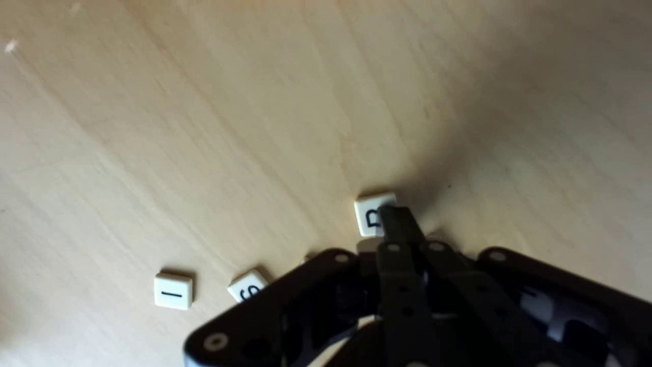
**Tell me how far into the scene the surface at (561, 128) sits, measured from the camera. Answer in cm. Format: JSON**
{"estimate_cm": 15.4}

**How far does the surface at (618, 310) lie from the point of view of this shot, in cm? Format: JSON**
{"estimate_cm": 9.5}

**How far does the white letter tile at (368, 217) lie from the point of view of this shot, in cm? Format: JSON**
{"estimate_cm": 17.1}

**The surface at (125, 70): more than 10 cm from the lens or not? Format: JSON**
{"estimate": true}

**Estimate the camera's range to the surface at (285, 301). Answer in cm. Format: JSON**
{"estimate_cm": 9.9}

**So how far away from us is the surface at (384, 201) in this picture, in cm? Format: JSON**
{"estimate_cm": 16.9}

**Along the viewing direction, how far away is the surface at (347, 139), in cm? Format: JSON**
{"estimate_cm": 16.1}

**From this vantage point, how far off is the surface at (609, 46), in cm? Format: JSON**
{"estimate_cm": 14.2}

